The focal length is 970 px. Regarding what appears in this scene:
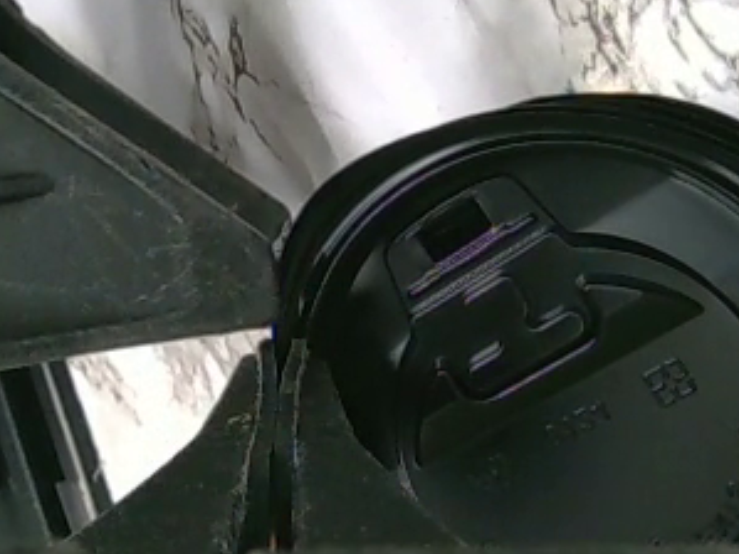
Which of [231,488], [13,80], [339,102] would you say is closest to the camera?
[231,488]

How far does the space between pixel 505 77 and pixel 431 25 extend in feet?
0.068

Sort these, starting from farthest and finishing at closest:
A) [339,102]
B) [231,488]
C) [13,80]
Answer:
[339,102]
[13,80]
[231,488]

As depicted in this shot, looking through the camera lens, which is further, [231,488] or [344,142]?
[344,142]

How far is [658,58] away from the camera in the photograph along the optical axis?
6.92 inches

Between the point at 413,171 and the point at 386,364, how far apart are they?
0.029m

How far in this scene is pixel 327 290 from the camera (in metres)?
0.143

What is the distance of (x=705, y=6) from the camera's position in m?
0.170

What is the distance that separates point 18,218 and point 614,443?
0.298 ft

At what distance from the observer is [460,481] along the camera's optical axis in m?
0.146

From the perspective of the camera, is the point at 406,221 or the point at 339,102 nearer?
the point at 406,221

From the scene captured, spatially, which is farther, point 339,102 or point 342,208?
point 339,102

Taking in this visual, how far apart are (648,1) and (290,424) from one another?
110 millimetres

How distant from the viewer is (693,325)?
5.49 inches

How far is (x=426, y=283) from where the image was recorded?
142 mm

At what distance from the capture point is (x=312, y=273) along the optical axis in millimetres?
144

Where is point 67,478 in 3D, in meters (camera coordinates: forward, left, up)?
(0.302, 0.095, -0.063)

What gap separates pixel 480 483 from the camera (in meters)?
0.146

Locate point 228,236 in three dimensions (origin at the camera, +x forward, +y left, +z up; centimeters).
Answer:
(13.9, 2.0, 0.6)

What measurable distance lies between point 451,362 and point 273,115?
10.5 cm

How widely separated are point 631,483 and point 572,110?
55 mm

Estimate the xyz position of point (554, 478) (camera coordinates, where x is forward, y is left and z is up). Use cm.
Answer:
(14.4, -2.7, -2.9)

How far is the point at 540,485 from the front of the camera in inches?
5.70
